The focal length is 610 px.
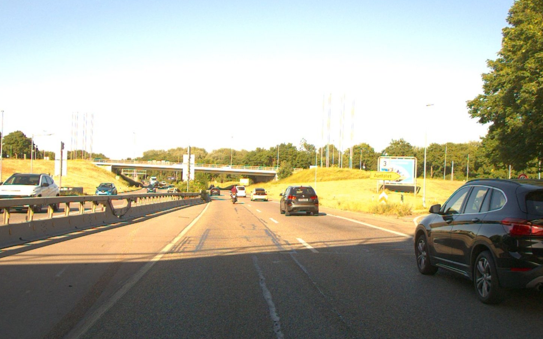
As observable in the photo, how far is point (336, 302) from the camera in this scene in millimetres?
8004

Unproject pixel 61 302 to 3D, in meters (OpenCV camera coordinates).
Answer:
(-2.67, 1.61, 7.59)

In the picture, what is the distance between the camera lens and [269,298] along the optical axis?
8260mm

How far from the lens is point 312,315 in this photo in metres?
7.17

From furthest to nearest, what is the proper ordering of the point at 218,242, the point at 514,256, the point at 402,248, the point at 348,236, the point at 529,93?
the point at 529,93 → the point at 348,236 → the point at 218,242 → the point at 402,248 → the point at 514,256

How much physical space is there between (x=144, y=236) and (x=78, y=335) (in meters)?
11.2

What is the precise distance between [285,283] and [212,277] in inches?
49.9

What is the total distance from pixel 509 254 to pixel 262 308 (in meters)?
3.13

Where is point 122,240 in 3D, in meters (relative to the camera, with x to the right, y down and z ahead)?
(-3.85, 1.75, 15.56)

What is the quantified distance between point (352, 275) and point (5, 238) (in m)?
7.25

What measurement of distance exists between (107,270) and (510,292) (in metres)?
6.47

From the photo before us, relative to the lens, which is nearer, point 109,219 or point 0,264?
point 0,264

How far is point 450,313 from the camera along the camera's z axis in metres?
7.47

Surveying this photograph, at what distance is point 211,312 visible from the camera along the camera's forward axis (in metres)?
7.31

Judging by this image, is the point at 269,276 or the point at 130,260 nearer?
the point at 269,276

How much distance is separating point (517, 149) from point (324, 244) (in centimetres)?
2876

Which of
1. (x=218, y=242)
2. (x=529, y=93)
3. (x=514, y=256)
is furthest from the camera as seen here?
(x=529, y=93)

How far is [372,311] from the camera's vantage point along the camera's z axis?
296 inches

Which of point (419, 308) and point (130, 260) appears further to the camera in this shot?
point (130, 260)

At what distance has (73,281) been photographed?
9.09 meters

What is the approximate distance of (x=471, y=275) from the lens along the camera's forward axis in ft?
28.8

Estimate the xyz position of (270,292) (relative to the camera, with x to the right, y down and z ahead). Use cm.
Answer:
(-1, 169, 872)

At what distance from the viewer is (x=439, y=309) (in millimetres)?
7606
